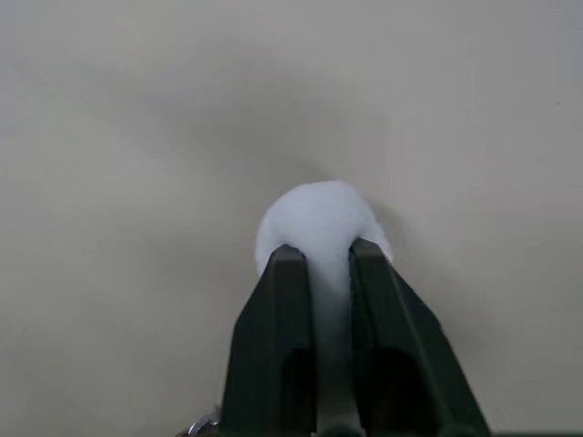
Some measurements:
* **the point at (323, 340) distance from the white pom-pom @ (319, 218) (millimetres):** 27
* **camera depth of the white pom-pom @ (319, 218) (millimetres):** 85
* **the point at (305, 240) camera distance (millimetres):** 82
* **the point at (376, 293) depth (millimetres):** 66
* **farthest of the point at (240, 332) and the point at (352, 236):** point at (352, 236)
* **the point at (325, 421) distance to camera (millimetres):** 72
